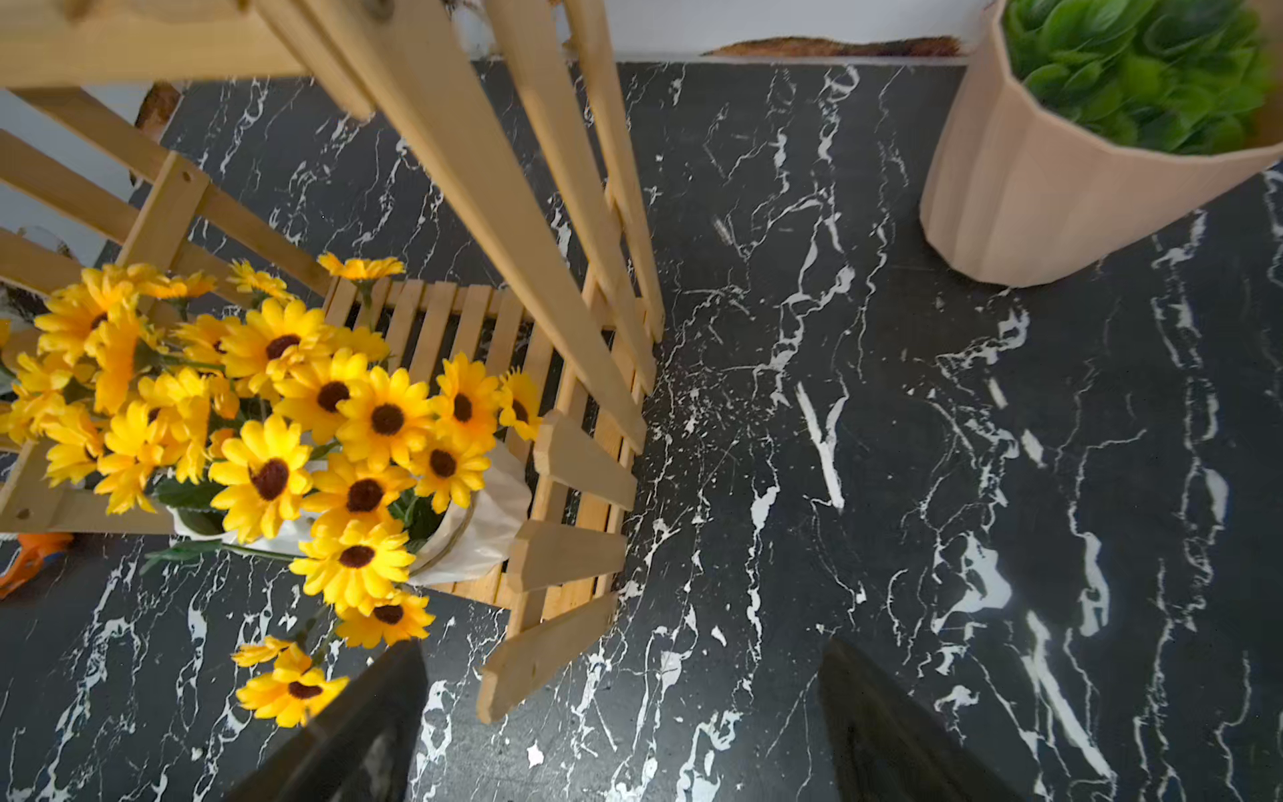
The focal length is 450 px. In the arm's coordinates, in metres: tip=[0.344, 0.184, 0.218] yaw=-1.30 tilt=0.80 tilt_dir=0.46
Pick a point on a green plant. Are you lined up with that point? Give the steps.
Green plant: at (1151, 71)
Spot straight below the gripper: (685, 599)
Offset right in the image ~ 0.211 m
Offset up in the image ~ 0.205 m
Image right, in the arm's axes = (cos(yaw), sin(yaw)) = (cos(-1.30), sin(-1.30)) = (0.267, -0.964)
Image up, in the arm's axes = (-sin(yaw), cos(yaw)) = (0.964, 0.267)
Move = offset right * image right + offset up * image up = 0.211 * (0.267, -0.964) + 0.205 * (0.964, 0.267) = (0.254, -0.149) m
Goal = tip + move = (0.344, 0.184) + (0.254, -0.149) = (0.598, 0.035) m
Length of the move = sqrt(0.254**2 + (-0.149)**2) = 0.294 m
Lined up (within 0.02 m)? 0.294 >= 0.02, so no
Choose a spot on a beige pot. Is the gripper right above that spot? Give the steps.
Beige pot: at (1036, 198)
Spot straight below the gripper: (685, 599)
Offset right in the image ~ 0.185 m
Offset up in the image ~ 0.181 m
Image right, in the arm's axes = (cos(yaw), sin(yaw)) = (cos(-1.30), sin(-1.30)) = (0.267, -0.964)
Image up, in the arm's axes = (-sin(yaw), cos(yaw)) = (0.964, 0.267)
Move = offset right * image right + offset up * image up = 0.185 * (0.267, -0.964) + 0.181 * (0.964, 0.267) = (0.224, -0.130) m
Goal = tip + move = (0.344, 0.184) + (0.224, -0.130) = (0.568, 0.054) m
Length of the move = sqrt(0.224**2 + (-0.130)**2) = 0.259 m
Lined up (within 0.02 m)? 0.259 >= 0.02, so no
